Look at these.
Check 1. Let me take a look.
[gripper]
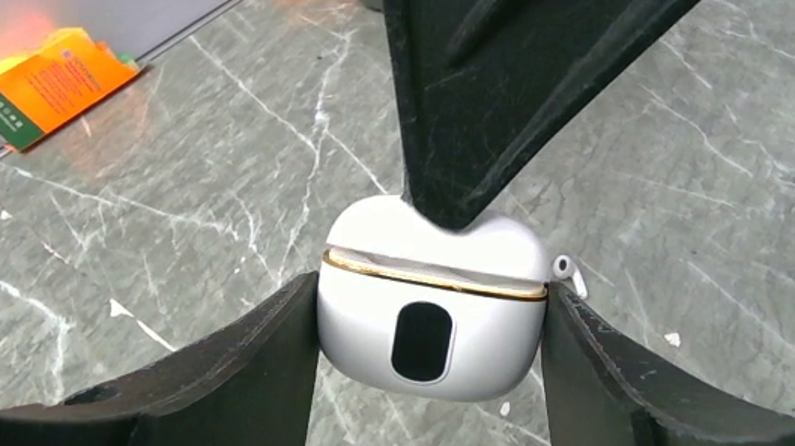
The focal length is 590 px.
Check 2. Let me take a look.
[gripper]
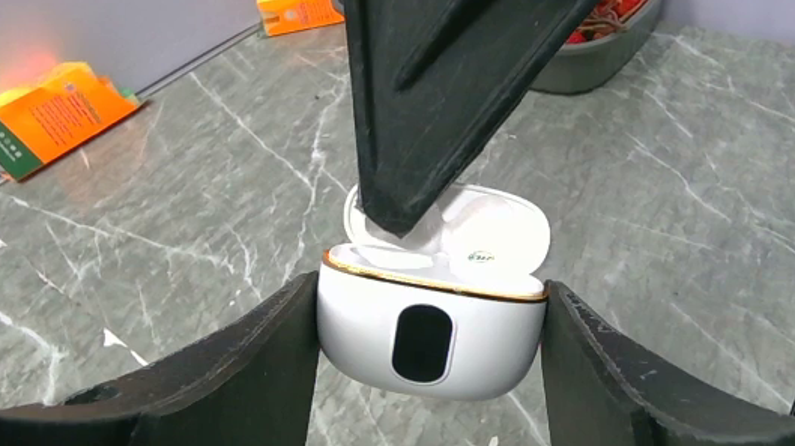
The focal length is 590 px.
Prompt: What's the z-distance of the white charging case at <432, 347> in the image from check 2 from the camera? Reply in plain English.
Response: I'd say 13.1 cm.

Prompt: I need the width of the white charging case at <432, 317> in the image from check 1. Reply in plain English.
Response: 5.1 cm

